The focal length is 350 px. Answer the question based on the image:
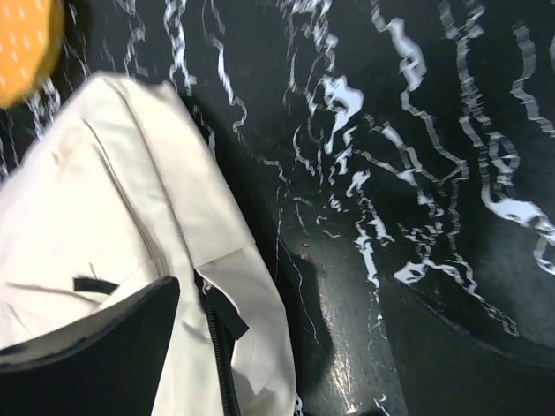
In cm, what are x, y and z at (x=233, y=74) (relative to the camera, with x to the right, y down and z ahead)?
(-3.9, -11.7, 30.3)

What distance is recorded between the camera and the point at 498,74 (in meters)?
0.220

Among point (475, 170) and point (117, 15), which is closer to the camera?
point (475, 170)

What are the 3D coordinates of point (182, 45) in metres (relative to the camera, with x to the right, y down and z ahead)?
(-0.089, -0.152, 0.323)

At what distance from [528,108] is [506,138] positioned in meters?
0.021

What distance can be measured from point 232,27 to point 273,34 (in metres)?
0.041

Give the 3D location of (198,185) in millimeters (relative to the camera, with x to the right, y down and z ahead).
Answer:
(-63, -18, 277)

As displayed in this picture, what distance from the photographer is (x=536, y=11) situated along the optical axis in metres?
0.209

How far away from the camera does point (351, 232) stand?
0.271m

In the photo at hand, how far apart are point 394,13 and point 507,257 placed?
18.6cm

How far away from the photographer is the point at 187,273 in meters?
0.251

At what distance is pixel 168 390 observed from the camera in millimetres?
244

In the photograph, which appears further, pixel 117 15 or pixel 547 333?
pixel 117 15

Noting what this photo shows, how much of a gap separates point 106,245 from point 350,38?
25.8 cm

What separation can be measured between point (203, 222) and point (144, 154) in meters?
0.086

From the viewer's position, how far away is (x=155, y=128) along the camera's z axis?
0.981ft

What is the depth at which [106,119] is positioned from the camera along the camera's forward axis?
315 millimetres

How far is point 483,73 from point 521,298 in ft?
0.498

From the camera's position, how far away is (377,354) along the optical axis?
0.887 ft

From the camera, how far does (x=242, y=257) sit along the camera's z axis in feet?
0.835
